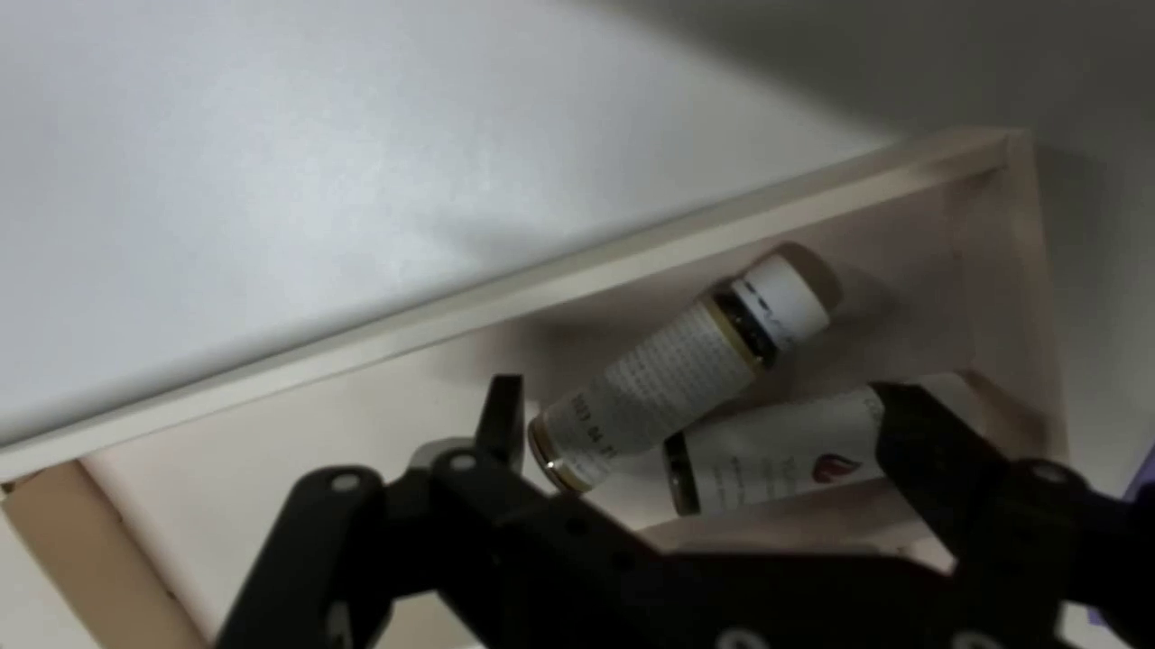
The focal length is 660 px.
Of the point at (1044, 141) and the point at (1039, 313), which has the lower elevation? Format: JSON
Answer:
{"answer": "point at (1044, 141)"}
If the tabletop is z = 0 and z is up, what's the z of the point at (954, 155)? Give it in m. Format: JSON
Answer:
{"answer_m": 0.02}
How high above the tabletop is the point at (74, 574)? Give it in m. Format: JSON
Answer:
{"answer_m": 0.02}
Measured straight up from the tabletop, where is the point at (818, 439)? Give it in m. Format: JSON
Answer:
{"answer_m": 0.02}
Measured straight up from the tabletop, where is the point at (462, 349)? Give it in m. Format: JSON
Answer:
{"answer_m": 0.00}
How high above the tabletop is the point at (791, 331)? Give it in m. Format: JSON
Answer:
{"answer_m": 0.02}
